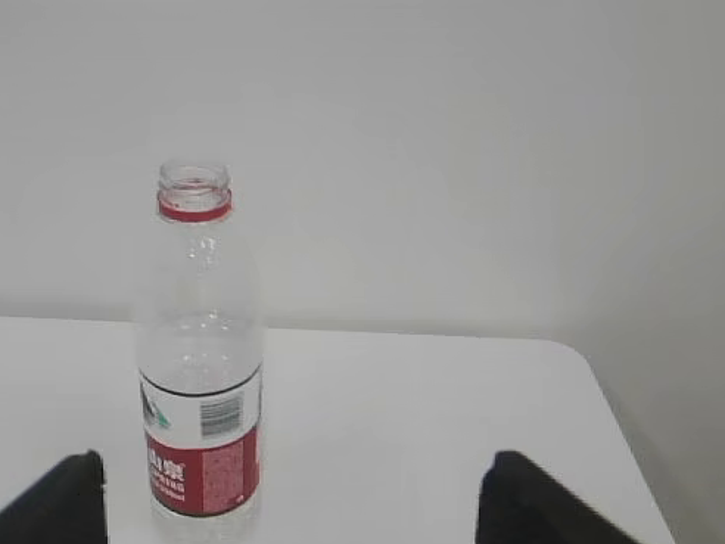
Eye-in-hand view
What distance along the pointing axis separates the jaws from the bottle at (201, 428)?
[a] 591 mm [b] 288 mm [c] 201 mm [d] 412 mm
[c]
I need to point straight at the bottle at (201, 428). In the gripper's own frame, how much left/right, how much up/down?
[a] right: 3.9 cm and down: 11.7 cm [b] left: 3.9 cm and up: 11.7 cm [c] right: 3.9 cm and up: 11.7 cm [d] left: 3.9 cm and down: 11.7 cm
[d]
